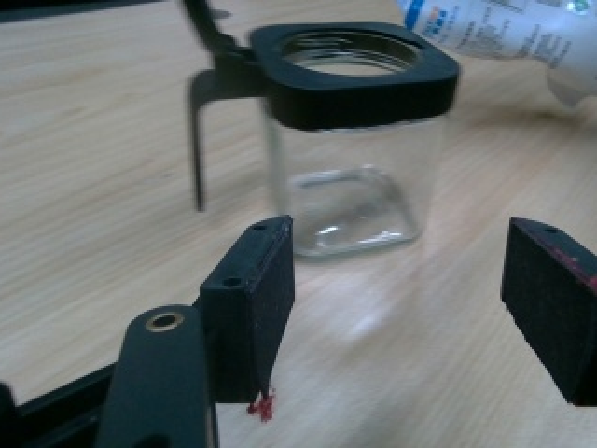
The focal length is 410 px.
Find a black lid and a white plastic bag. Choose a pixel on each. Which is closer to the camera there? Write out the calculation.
Black lid: at (318, 99), depth ≈ 13.0 cm
White plastic bag: at (581, 34), depth ≈ 25.3 cm
Depths: 13.0 < 25.3
Answer: black lid
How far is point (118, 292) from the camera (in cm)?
16.5
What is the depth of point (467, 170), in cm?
25.0
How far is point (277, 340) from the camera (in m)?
0.086
